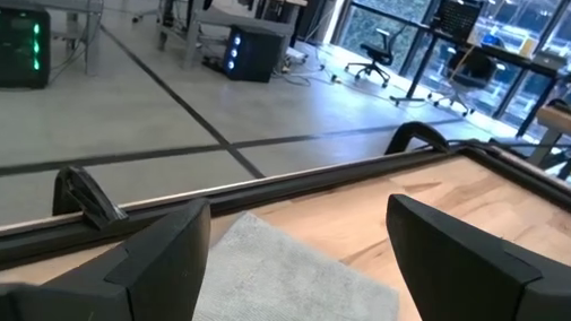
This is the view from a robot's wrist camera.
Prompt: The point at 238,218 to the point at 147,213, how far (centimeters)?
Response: 8.1

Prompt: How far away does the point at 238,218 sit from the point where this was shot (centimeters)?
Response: 34.2

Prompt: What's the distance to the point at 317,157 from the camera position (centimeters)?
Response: 246.6

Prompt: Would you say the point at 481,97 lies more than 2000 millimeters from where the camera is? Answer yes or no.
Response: yes

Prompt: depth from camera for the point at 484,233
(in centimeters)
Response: 8.0

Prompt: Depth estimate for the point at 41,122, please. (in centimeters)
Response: 187.2

